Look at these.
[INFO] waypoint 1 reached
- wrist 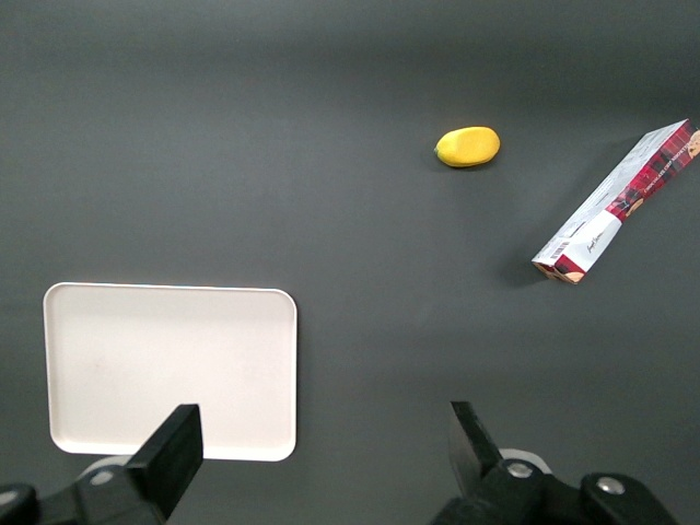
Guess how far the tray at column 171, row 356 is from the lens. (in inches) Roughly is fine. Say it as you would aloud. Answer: twenty-five inches
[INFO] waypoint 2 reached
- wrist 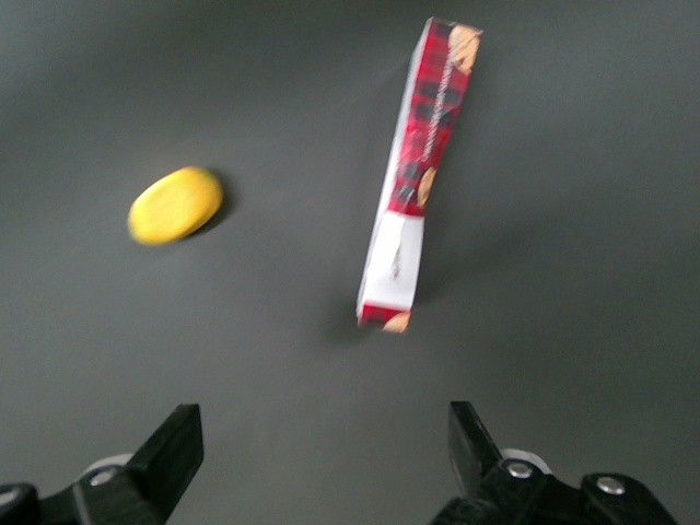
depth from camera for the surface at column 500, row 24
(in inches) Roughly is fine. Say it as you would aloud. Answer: fourteen inches
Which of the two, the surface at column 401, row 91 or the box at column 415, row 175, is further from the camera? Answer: the surface at column 401, row 91
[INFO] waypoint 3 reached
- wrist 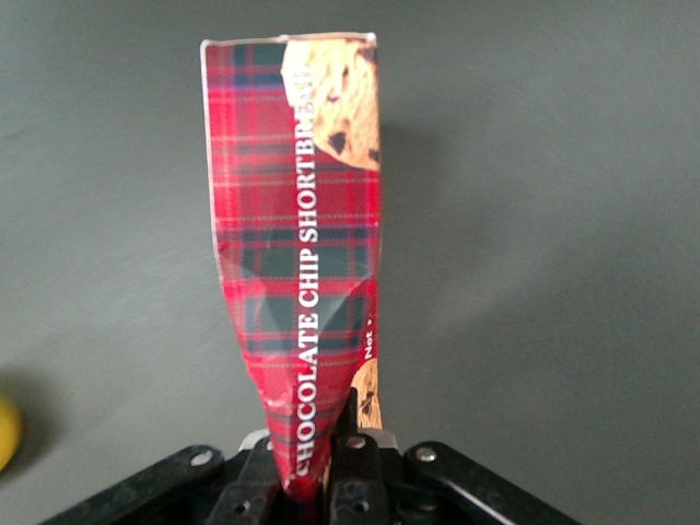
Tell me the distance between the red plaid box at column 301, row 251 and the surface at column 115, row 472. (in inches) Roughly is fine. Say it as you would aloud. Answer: eight inches
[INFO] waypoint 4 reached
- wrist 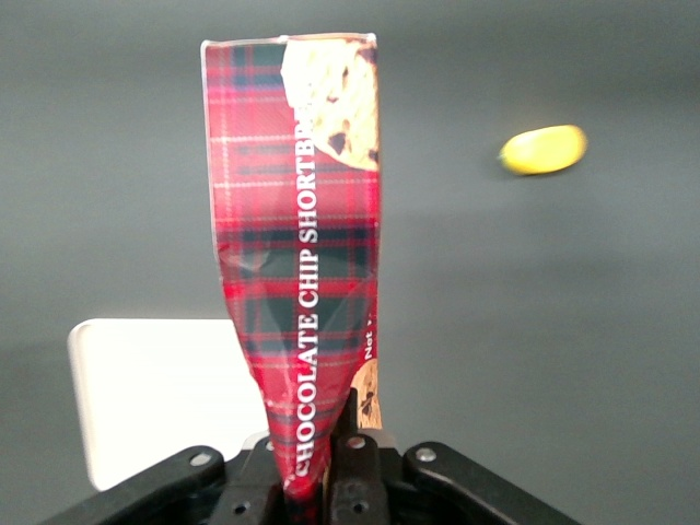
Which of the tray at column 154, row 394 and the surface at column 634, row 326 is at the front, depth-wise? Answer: the surface at column 634, row 326
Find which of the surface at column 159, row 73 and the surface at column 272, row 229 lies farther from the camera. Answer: the surface at column 159, row 73
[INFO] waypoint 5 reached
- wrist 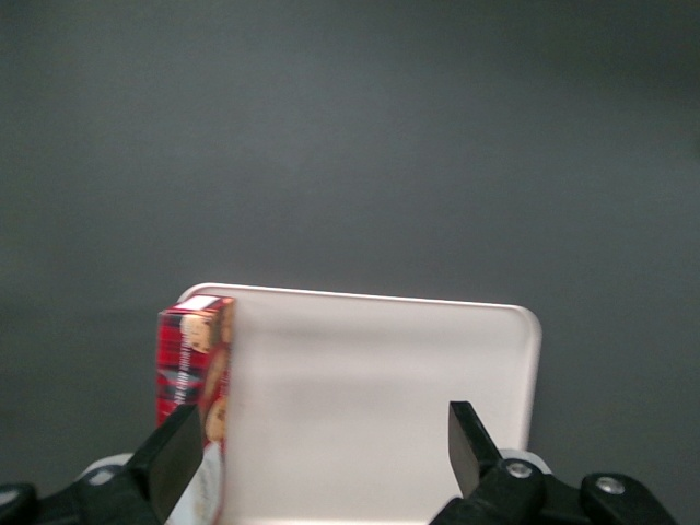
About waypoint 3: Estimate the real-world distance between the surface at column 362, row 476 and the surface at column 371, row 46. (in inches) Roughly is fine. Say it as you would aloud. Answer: four inches
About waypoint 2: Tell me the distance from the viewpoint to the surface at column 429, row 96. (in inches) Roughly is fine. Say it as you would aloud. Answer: twelve inches
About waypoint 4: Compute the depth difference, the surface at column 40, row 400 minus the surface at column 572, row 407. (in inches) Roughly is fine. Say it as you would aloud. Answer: three inches
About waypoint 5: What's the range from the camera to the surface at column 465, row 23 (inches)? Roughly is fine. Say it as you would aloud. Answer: sixteen inches
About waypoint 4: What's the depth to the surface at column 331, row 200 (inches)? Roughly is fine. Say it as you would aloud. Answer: three inches
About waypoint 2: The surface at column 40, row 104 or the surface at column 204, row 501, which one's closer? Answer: the surface at column 40, row 104
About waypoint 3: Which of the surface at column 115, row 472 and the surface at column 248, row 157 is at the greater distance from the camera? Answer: the surface at column 115, row 472
